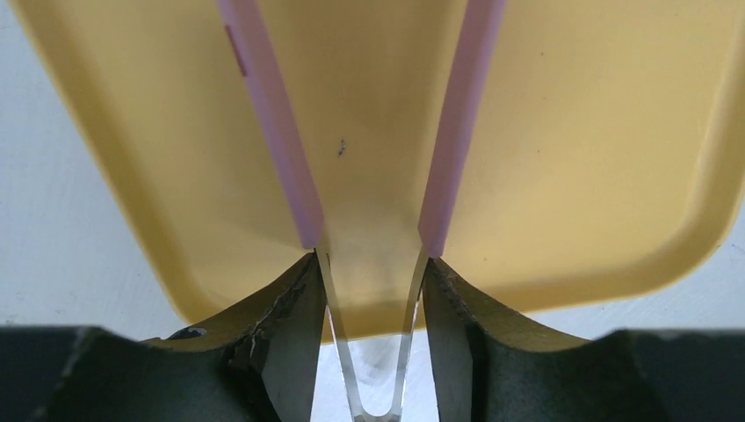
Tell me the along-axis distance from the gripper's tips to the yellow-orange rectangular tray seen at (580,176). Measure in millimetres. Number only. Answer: 22
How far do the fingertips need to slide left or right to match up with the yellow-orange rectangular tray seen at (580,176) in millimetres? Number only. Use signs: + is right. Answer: 78
